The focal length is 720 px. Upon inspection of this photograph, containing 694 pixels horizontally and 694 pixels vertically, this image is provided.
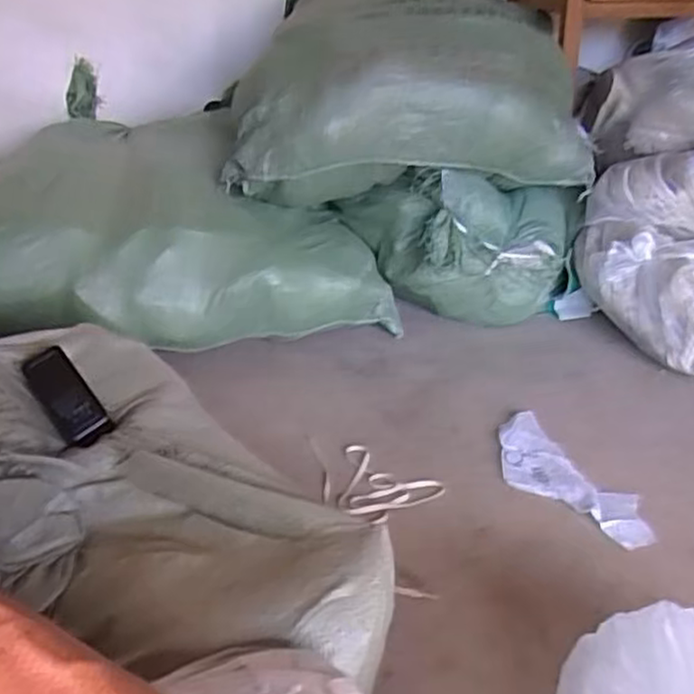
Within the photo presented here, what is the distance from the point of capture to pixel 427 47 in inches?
55.43

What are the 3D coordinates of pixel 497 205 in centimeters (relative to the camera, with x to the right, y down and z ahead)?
(32.4, -30.5, 152.0)

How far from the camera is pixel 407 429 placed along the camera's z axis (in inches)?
48.32

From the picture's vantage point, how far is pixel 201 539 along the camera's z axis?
2.535 feet

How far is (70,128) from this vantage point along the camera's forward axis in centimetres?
182.3

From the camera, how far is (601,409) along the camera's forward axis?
1.267 m

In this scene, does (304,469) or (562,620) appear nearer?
(562,620)

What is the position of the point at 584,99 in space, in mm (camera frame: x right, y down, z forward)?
(637, -664, 1870)

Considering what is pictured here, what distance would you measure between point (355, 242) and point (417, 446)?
20.37 inches

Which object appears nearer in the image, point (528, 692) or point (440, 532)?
point (528, 692)

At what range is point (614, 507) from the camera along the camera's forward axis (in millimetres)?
1038

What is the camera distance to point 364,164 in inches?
56.04

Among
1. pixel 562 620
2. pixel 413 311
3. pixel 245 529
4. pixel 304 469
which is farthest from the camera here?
pixel 413 311

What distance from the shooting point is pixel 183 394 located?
94.2 centimetres

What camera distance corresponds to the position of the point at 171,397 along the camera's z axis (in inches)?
36.59

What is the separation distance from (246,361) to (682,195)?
0.944m

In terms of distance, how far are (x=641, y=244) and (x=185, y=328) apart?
902 mm

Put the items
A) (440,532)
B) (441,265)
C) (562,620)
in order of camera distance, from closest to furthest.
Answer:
(562,620), (440,532), (441,265)

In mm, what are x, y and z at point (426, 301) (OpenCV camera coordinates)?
(179, -103, 1601)

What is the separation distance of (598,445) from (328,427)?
44.9cm

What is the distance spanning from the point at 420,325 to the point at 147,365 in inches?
29.59

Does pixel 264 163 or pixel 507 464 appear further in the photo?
pixel 264 163

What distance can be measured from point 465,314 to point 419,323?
0.337 feet
